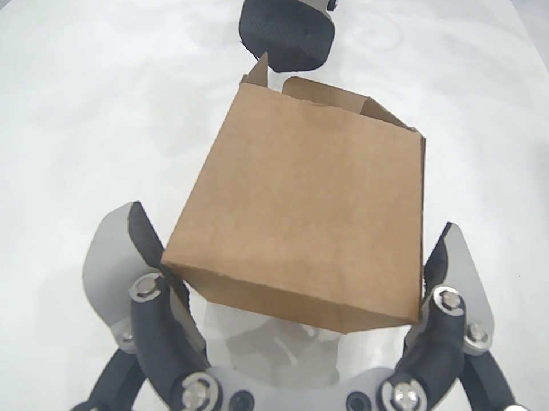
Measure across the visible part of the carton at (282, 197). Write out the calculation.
True span ~ 8.2 cm
Edges: (203, 165), (422, 253)
Apparent span = sqrt((422 - 203)**2 + (253 - 165)**2) = 236 px
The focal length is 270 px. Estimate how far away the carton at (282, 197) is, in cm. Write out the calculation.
Distance = focal length * true span / apparent span = 270 * 8.2 / 236 = 9.4 cm
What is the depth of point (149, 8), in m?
0.251
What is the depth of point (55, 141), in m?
0.176
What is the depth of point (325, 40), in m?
0.172
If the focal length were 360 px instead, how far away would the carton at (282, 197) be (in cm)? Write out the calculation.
Distance = focal length * true span / apparent span = 360 * 8.2 / 236 = 12.5 cm
